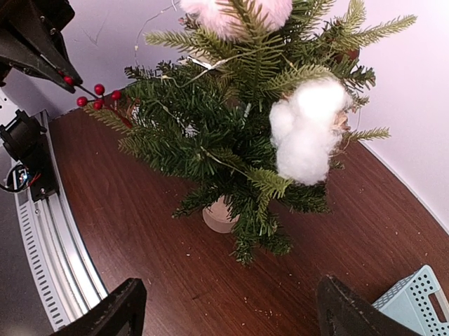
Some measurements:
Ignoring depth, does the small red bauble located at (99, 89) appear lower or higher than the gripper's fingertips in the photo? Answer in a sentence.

In the photo, the small red bauble located at (99, 89) appears higher than the gripper's fingertips.

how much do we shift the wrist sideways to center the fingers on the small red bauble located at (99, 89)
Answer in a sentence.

The lateral offset of the small red bauble located at (99, 89) from the gripper fingertips is 9.3 centimetres left.

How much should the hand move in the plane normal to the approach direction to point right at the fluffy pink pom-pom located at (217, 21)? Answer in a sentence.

In the end effector's frame, pointing the fingers straight at the fluffy pink pom-pom located at (217, 21) calls for a shift of 0.7 centimetres left and 11.2 centimetres up.

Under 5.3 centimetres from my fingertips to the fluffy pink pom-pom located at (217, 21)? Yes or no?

No

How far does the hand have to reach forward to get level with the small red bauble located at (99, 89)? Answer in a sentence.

The gripper's remaining advance to be level with the small red bauble located at (99, 89) is 9.3 centimetres.

